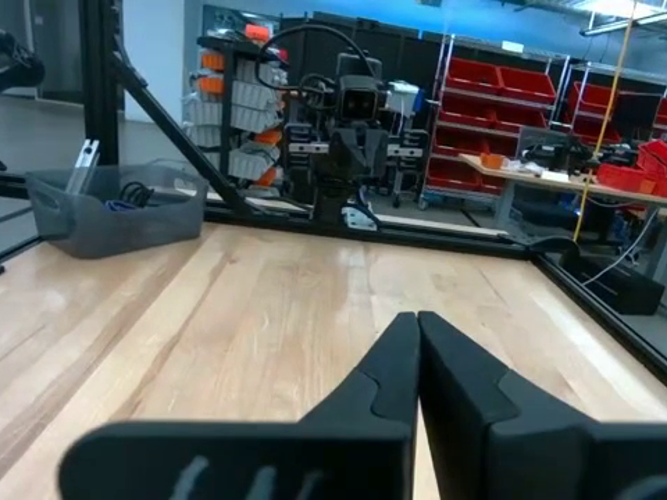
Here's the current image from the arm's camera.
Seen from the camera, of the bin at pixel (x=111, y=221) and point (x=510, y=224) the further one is point (x=510, y=224).
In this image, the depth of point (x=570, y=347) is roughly 0.48 m.
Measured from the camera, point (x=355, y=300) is 0.53 m away.
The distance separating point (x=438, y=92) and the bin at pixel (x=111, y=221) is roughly 3.77 m.
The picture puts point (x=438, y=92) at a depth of 3.87 m.
